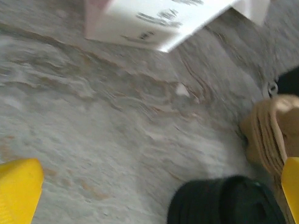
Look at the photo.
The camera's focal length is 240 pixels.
<question>The lids near (226, 204) within 7 cm of the fingers' ends? Return a boolean.</question>
<answer>false</answer>
